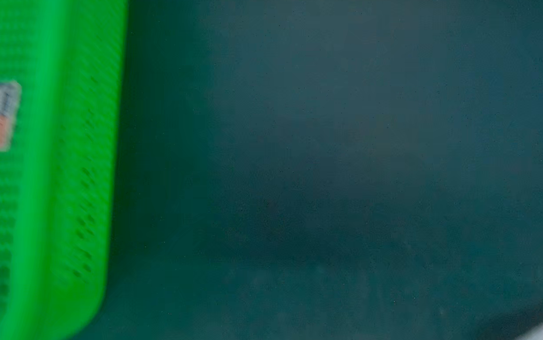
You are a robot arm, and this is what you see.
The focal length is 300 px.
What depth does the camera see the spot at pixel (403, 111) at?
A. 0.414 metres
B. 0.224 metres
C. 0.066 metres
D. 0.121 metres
B. 0.224 metres
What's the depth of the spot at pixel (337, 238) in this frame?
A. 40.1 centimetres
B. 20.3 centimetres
B. 20.3 centimetres
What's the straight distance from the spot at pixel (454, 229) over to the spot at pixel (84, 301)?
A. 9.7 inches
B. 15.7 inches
A. 9.7 inches
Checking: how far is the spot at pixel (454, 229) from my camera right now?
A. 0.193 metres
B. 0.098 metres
A. 0.193 metres
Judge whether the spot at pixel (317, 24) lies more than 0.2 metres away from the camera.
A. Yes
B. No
A. Yes
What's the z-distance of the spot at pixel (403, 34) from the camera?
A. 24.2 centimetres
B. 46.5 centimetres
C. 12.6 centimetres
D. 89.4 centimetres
A. 24.2 centimetres
